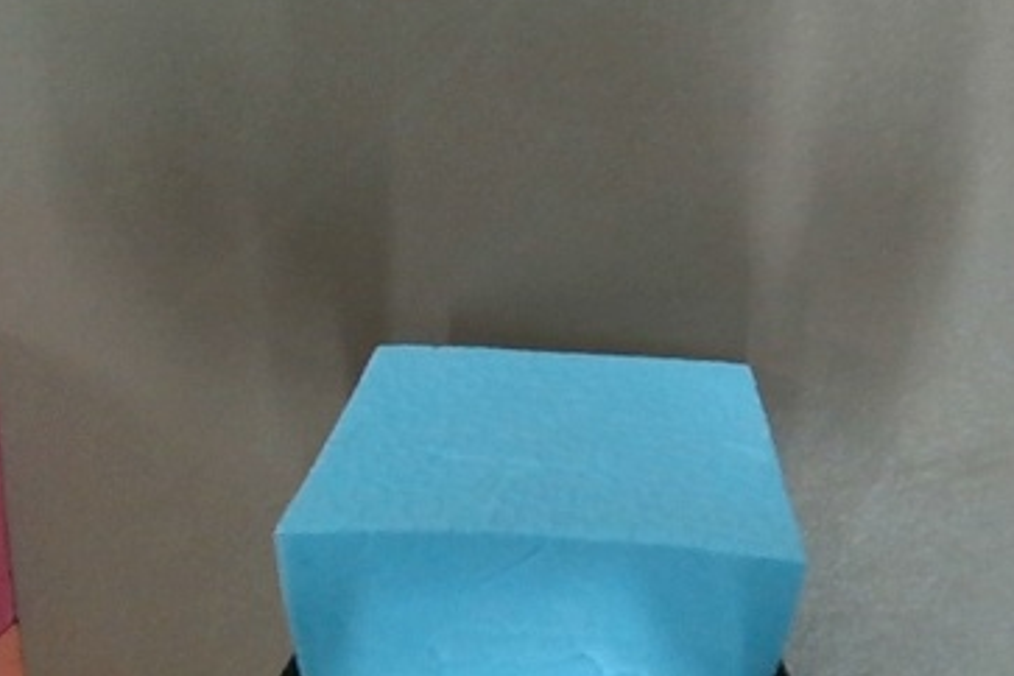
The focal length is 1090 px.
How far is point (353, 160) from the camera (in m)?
0.174
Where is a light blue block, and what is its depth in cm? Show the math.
Pixel: (537, 548)
Edge pixels: (297, 646), (780, 646)
Size in pixels = 780 − 297 = 483 px
Actual size ≈ 5.6 cm
Depth = focal length × actual size ÷ size in pixels = 1090 × 5.6 ÷ 483 = 12.6 cm
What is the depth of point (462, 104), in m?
0.170
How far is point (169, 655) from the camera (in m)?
0.203
